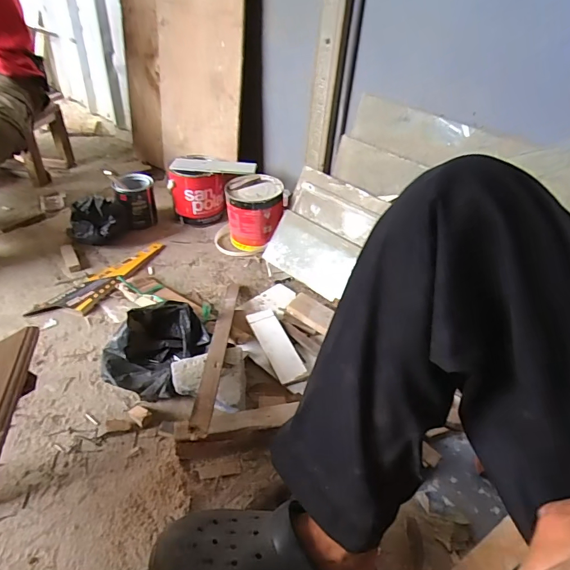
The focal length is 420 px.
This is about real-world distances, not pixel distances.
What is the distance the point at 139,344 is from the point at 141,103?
1.011 m

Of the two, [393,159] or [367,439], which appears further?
[393,159]

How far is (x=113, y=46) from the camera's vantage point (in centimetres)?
149.3

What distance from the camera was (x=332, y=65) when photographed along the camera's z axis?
38.66 inches

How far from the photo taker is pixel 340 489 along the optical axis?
43.9cm

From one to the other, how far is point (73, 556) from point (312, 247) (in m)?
0.722

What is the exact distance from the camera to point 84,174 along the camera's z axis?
1.504 meters

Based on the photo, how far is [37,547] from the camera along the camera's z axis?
571 millimetres

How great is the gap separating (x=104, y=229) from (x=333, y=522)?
0.885m

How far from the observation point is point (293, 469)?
0.499 metres

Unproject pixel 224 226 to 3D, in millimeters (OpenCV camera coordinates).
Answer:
(-172, -167, 1203)

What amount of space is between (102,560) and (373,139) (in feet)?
3.011

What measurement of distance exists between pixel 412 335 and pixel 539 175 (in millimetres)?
570

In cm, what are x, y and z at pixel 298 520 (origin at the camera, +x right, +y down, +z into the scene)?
(1.6, 27.7, 48.7)

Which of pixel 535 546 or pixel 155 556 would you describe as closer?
pixel 535 546

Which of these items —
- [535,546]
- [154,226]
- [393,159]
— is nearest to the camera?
[535,546]

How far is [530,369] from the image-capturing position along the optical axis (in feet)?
1.089

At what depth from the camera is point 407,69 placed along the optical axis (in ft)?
3.558

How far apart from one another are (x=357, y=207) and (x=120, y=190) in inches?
24.02

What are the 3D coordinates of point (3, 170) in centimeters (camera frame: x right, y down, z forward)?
(-93.3, -38.0, 141.8)

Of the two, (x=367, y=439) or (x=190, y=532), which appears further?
(x=190, y=532)

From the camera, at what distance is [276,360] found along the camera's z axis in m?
0.817

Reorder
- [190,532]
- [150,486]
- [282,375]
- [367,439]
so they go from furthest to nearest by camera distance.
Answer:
[282,375] > [150,486] > [190,532] > [367,439]
